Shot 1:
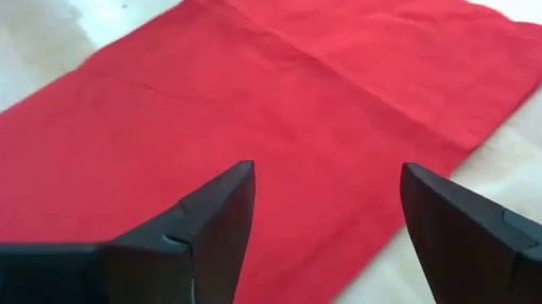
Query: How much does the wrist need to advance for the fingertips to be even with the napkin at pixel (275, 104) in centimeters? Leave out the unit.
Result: 9.5
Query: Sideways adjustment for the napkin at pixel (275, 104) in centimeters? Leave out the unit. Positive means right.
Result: -2.5
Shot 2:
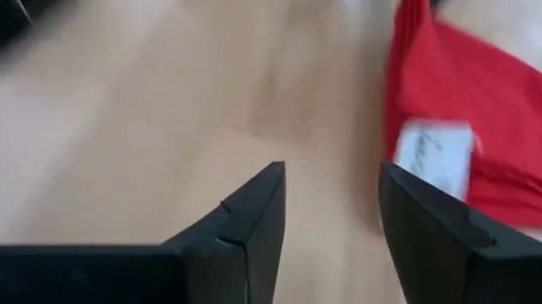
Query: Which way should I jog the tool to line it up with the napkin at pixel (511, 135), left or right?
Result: right
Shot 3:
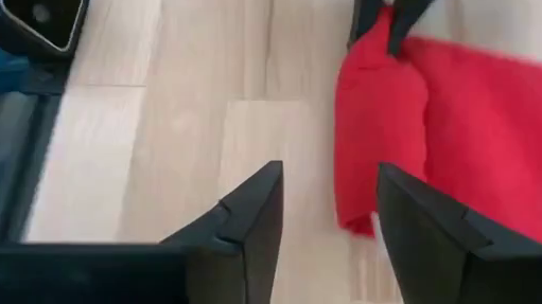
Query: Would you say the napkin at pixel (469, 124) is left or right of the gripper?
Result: right
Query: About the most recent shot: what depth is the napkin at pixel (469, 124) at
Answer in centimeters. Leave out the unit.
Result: 19.3
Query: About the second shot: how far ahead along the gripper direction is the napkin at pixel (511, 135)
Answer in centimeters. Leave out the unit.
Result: 9.1
